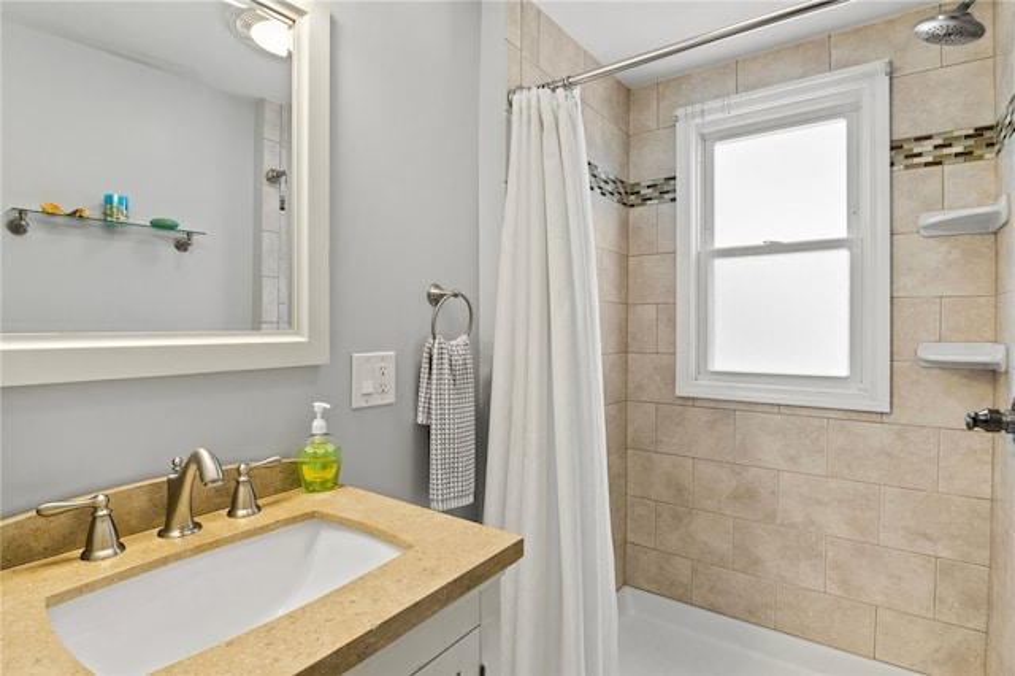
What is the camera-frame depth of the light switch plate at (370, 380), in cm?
135.4
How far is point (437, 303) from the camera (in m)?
1.51
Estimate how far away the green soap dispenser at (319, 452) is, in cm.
114.0
